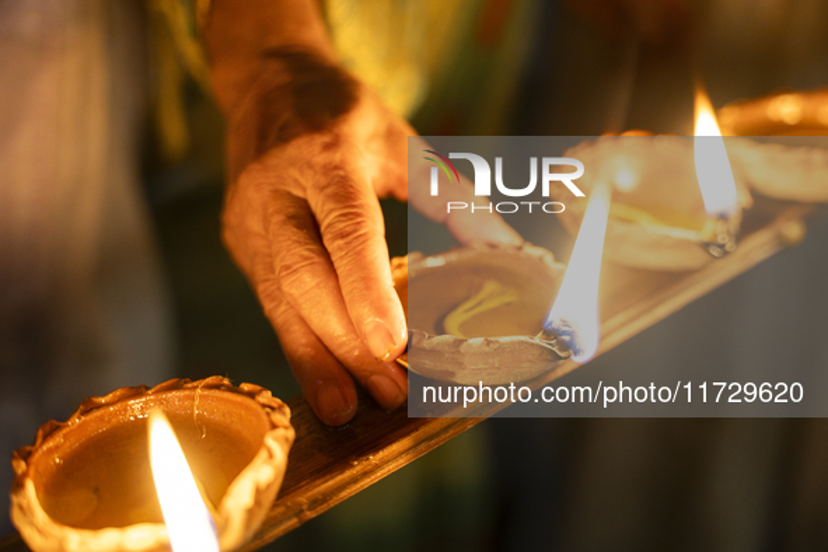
Depth-wise, which is further back, the lit diya lamp at 502,307 or the spot at pixel 748,332? spot at pixel 748,332
Give me the depth of the clay diya lamp at 653,202. Report lengths in millimeters. A rough figure will do. Just the number. 292
camera to the spot at pixel 559,443 distance pls
Report lengths in millimeters. A rough figure will do. Just the number. 404
What's the range from the camera to the spot at pixel 244,307 (millimeters)? A rough figure will do. Just the number. 430
Estimate how far from the lens the spot at pixel 154,329 is. Report lengths in millimeters. A rough figure will do. Just the number. 388
How far is the spot at pixel 154,329 to the lit diya lamp at 502,307 (millimeters)? A rough figure will do. Just the number. 242
